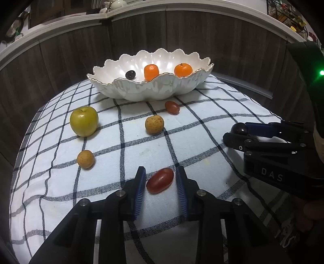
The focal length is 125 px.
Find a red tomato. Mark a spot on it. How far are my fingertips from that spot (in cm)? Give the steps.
Where the fingertips would meet: at (160, 170), depth: about 13.1 cm
Red tomato: at (160, 180), depth: about 11.0 cm
Ahead = object depth - fingertip depth = 11.0 - 13.1 = -2.1 cm
Right of the fingertips: about 0.0 cm
Down from the fingertips: about 0.4 cm
Straight-line distance = sqrt(ahead^2 + right^2 + down^2) = sqrt((-2.1)^2 + 0.0^2 + 0.4^2) = 2.1 cm
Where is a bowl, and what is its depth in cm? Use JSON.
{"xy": [141, 91], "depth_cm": 17.7}
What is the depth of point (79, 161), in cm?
12.4
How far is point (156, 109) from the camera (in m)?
0.21
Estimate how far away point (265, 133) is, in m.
0.12
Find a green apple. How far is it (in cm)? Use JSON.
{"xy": [84, 120], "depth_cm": 15.0}
